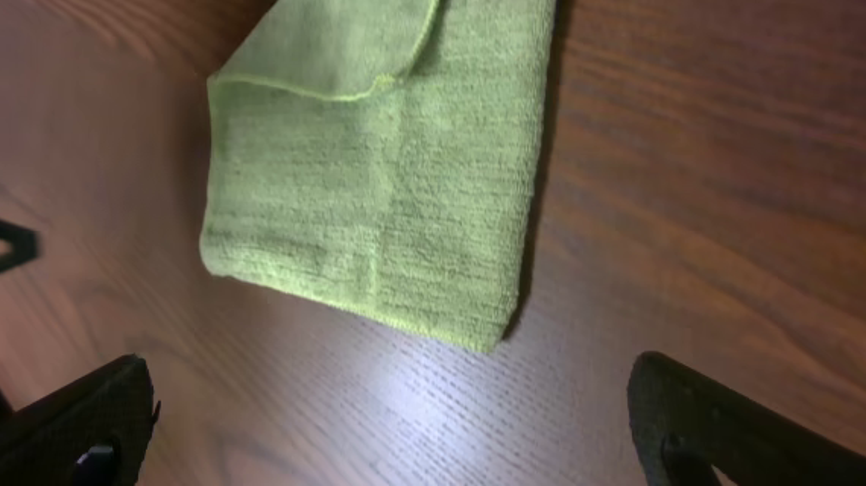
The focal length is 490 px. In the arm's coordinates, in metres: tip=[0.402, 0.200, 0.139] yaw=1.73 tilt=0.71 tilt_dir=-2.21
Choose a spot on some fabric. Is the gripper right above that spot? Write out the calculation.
Fabric: pixel (377, 90)
Going straight down, the gripper lands at: (555, 306)
Error right in the image: about -0.081 m
Error up in the image: about 0.105 m
Image right, in the arm's axes = (cos(yaw), sin(yaw)) = (cos(1.73), sin(1.73)) = (-0.159, 0.987)
Image up, in the arm's axes = (-sin(yaw), cos(yaw)) = (-0.987, -0.159)
Move = error right * image right + error up * image up = -0.081 * (-0.159, 0.987) + 0.105 * (-0.987, -0.159) = (-0.091, -0.097) m
Target = tip + move = (0.402, 0.200) + (-0.091, -0.097) = (0.311, 0.103) m
Length of the move = sqrt((-0.091)^2 + (-0.097)^2) = 0.133 m
Lined up (within 0.02 m)? 0.133 >= 0.02, so no
